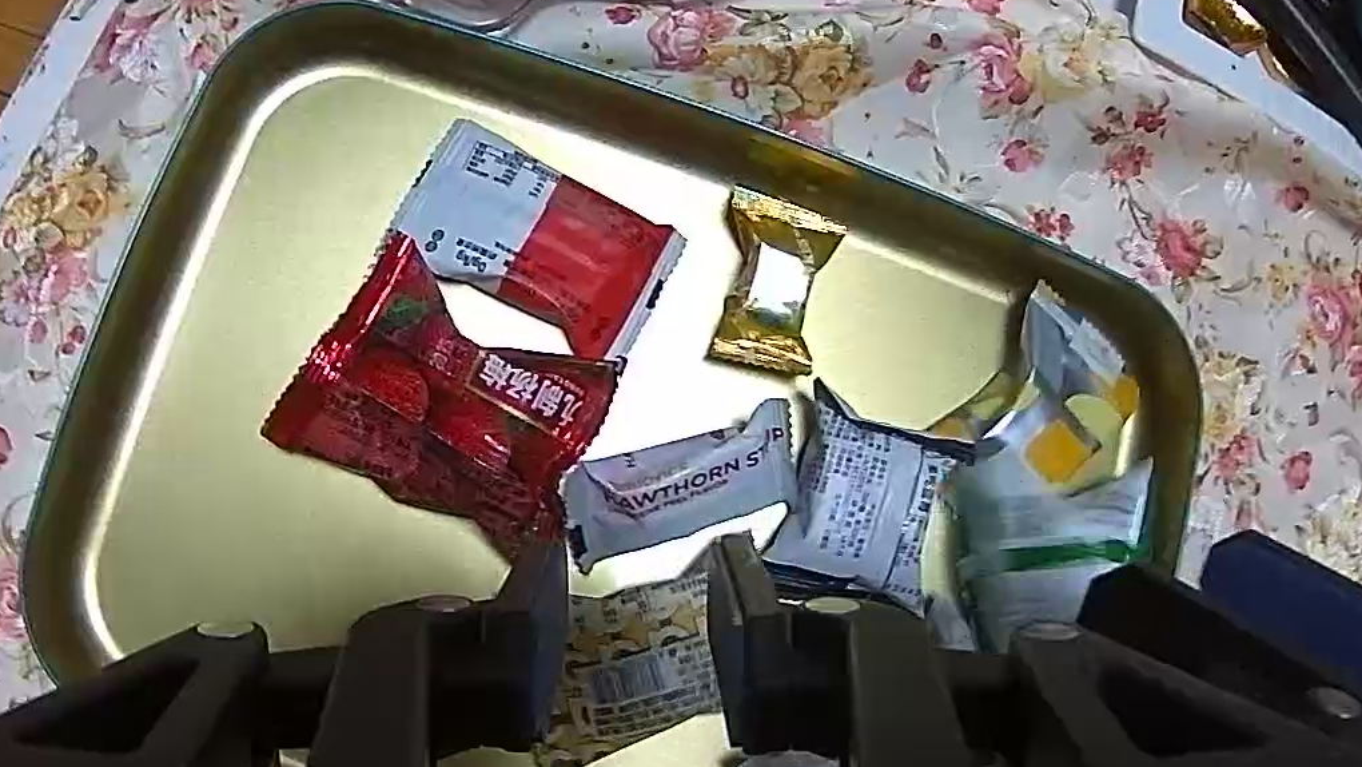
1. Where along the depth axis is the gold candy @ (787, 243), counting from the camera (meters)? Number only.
0.286
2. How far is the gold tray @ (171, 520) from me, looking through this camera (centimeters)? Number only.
25.2
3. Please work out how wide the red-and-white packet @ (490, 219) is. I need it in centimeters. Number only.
3.9
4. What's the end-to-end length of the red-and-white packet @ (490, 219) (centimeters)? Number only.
7.7
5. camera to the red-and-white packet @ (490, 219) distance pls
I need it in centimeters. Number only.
27.4
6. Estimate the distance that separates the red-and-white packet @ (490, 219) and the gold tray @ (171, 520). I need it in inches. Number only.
4.9
